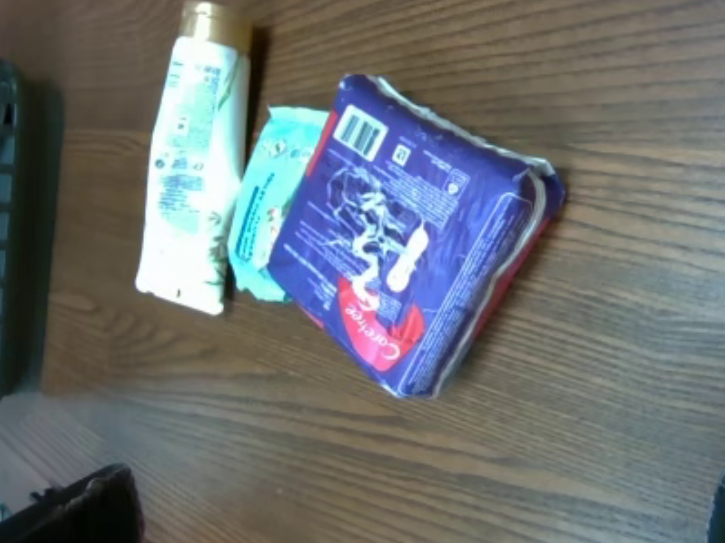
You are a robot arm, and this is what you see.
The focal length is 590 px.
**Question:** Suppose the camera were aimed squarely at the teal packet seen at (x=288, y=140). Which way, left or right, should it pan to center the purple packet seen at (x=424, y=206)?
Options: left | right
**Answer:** right

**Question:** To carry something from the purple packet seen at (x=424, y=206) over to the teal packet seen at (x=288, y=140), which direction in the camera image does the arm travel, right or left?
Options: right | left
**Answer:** left

